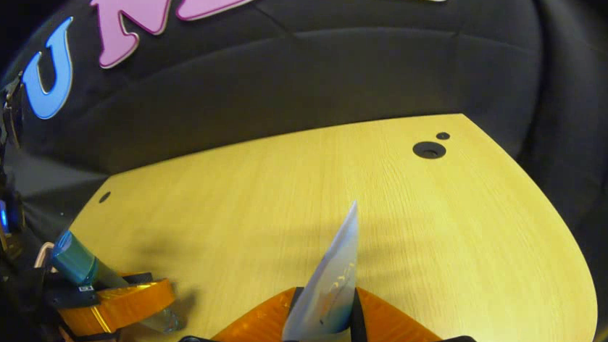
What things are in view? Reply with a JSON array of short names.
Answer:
["wooden tabletop", "black backdrop", "blue letter", "pink letters", "pale pointed object", "orange gripper fingers", "teal-ended tube"]
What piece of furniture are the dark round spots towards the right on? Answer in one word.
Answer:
Table
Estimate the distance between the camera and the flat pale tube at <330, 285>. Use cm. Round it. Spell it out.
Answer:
eleven centimetres
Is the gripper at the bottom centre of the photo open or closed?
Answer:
Closed on a pale object
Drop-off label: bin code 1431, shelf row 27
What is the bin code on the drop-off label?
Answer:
Bin code 1431
